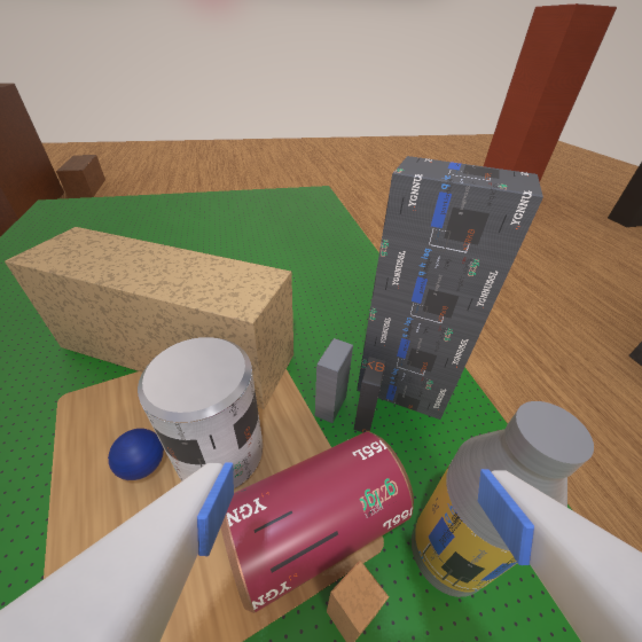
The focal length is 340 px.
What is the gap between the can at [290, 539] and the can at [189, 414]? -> Approximately 20 millimetres.
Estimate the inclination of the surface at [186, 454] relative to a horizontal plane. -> Approximately 90°.
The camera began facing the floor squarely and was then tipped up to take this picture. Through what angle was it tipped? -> Approximately 50°.
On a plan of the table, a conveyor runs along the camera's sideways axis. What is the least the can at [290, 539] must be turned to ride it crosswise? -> Approximately 61°.
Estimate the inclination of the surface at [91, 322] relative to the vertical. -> Approximately 0°.
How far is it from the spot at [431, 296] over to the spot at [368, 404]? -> Approximately 106 millimetres.
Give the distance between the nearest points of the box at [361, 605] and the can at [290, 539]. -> Approximately 9 millimetres.
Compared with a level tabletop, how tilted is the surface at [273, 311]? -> Approximately 90°.
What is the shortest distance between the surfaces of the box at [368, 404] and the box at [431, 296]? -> Approximately 14 millimetres.
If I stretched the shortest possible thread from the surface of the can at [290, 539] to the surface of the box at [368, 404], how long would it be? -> Approximately 27 millimetres.
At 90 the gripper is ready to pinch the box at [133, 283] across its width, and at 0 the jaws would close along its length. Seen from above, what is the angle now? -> Approximately 17°.
